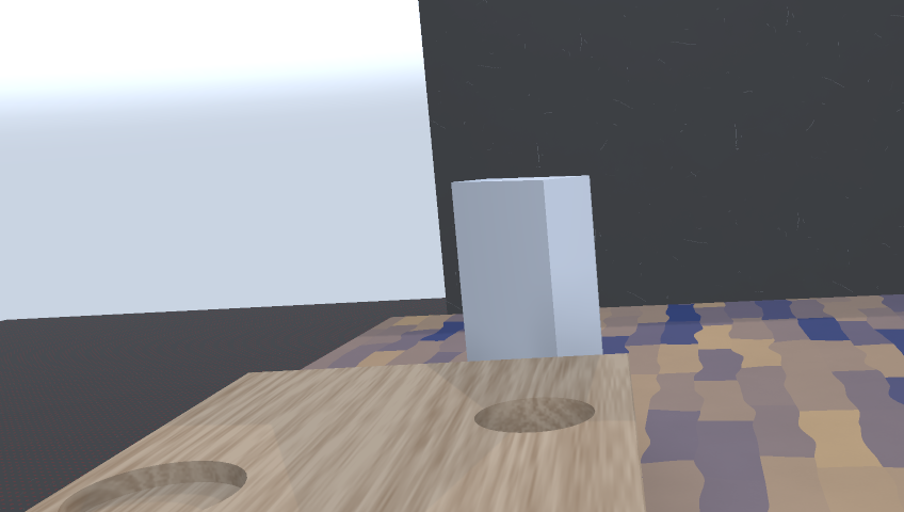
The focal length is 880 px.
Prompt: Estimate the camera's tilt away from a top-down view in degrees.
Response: 84°

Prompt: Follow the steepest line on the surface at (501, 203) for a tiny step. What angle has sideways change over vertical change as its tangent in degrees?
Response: 0°

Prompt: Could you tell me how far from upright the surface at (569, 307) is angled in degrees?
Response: 0°

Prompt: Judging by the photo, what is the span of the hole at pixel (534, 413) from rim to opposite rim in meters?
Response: 0.042 meters

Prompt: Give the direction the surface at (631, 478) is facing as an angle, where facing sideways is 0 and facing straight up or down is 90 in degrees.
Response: 90°

